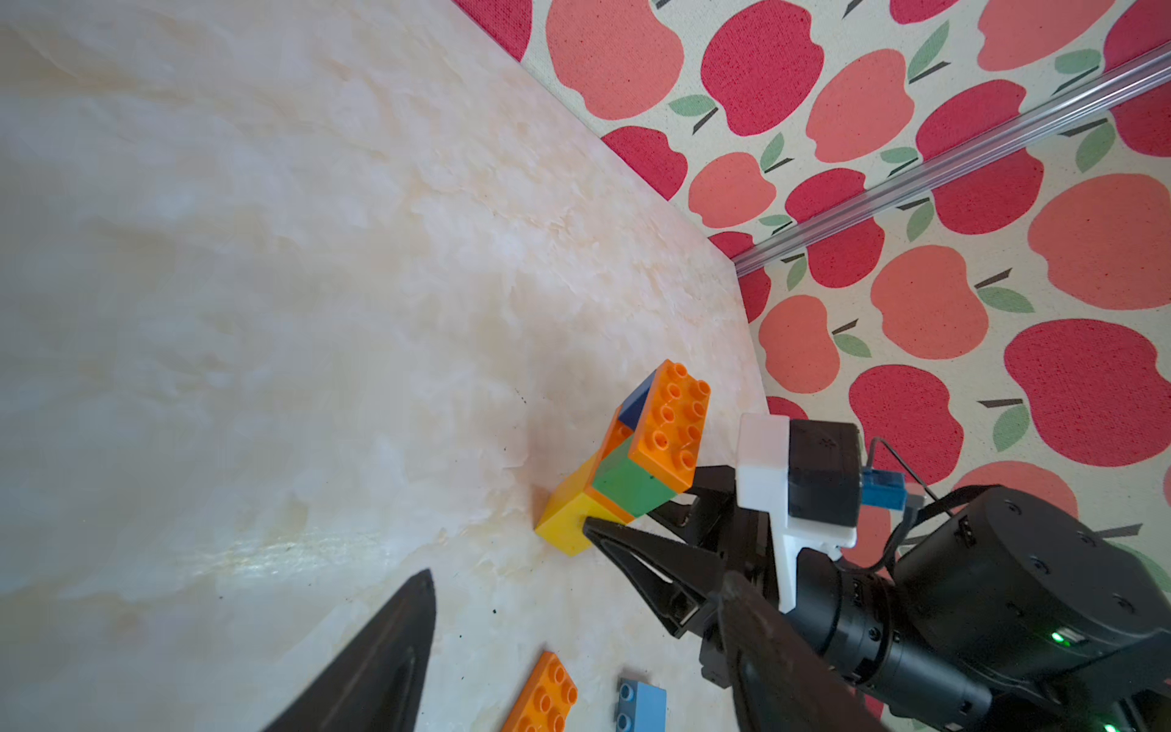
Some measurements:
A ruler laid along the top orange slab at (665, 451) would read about 5.4 centimetres.
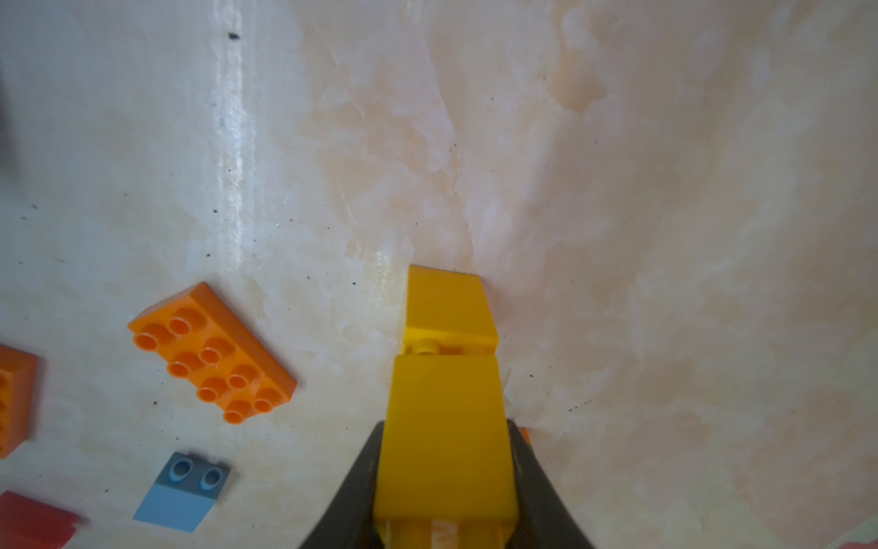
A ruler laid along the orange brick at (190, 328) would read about 6.1 centimetres.
